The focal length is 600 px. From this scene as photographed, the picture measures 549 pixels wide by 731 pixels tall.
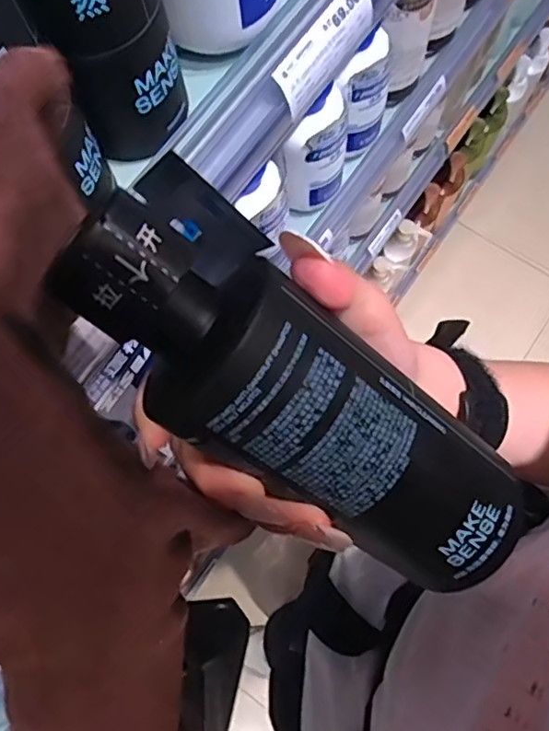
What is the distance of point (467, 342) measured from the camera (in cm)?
180.6

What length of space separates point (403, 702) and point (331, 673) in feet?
0.291

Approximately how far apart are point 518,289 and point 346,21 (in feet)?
4.573

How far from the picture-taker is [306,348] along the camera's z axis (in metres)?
0.180

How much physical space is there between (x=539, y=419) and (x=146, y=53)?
10.78 inches

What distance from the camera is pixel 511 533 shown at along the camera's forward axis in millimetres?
225

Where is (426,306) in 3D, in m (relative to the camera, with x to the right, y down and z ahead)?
(0.453, -0.176, 1.782)

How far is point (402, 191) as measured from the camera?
0.988m

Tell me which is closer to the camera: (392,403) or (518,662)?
(392,403)

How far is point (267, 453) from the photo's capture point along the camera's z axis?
18.5 centimetres

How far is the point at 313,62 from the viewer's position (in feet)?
1.185

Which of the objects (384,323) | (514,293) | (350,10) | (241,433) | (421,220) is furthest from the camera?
(514,293)

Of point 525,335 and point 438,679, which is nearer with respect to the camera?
point 438,679

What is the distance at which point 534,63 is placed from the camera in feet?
3.950

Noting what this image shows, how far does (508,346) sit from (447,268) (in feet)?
1.060

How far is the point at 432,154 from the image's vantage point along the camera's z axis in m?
1.022

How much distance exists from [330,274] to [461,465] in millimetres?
85

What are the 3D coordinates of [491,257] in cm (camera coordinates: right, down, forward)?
(56.8, -28.3, 157.2)

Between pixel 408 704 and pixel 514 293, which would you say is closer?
pixel 408 704

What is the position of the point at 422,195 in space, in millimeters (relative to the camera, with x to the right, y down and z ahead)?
(270, -310, 1095)

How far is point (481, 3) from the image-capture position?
0.703 metres

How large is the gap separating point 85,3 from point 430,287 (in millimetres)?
1599

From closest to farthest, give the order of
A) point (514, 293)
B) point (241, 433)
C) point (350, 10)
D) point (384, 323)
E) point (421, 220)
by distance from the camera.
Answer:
point (241, 433)
point (384, 323)
point (350, 10)
point (421, 220)
point (514, 293)
